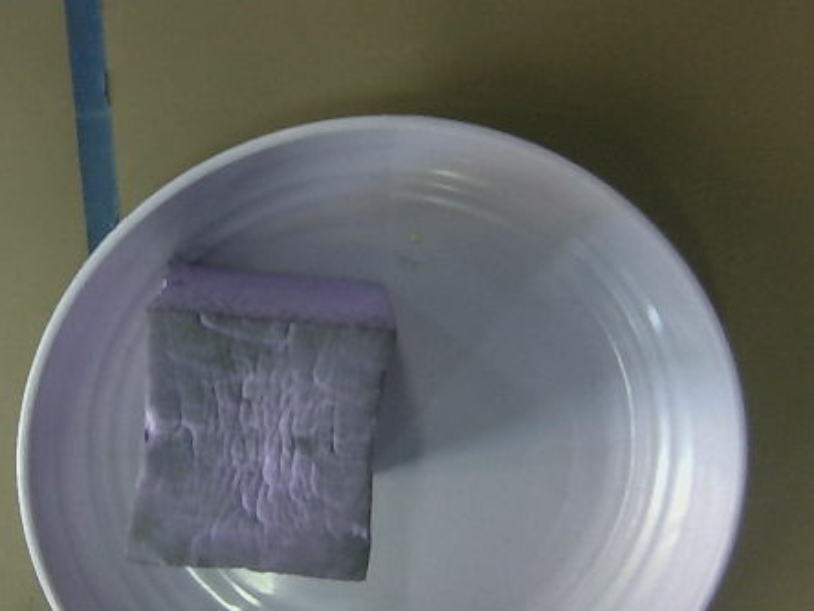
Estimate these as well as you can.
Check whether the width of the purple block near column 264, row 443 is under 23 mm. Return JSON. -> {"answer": false}
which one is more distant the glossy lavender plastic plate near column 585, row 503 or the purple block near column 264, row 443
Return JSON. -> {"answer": "glossy lavender plastic plate"}
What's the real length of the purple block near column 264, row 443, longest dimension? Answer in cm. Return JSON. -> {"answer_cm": 7.6}
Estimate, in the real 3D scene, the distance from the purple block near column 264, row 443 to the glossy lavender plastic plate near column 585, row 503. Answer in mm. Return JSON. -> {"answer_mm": 111}
